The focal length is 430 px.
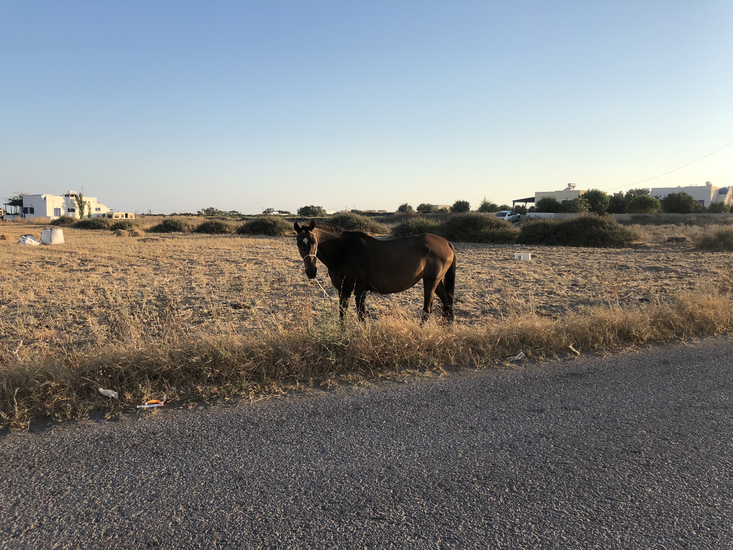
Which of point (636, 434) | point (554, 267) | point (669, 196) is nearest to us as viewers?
point (636, 434)

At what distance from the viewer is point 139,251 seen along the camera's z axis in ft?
66.5

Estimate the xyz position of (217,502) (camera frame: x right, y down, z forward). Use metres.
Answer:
(-0.87, 1.33, 2.50)

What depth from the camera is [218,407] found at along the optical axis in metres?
3.75

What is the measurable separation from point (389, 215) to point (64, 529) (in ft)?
249

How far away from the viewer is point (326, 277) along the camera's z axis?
13.3m

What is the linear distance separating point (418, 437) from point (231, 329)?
4310mm

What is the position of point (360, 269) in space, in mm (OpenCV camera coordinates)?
(-88, -72, 5984)

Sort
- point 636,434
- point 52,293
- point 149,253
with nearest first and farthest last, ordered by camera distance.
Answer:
point 636,434
point 52,293
point 149,253

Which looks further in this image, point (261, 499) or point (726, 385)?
point (726, 385)

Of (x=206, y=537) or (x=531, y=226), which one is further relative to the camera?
(x=531, y=226)

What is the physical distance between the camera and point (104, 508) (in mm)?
2461

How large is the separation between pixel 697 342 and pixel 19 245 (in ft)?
91.0

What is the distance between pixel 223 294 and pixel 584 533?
30.7 ft

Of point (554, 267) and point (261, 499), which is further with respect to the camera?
point (554, 267)

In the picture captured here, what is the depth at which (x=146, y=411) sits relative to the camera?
145 inches

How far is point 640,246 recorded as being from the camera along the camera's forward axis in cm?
2469

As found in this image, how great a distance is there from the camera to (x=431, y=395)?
4.04m

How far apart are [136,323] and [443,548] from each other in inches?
234

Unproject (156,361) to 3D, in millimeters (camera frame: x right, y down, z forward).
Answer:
(-2095, 867, 4273)

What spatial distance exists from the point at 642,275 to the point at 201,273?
13.8m

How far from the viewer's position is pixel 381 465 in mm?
2896

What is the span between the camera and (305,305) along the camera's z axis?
655cm
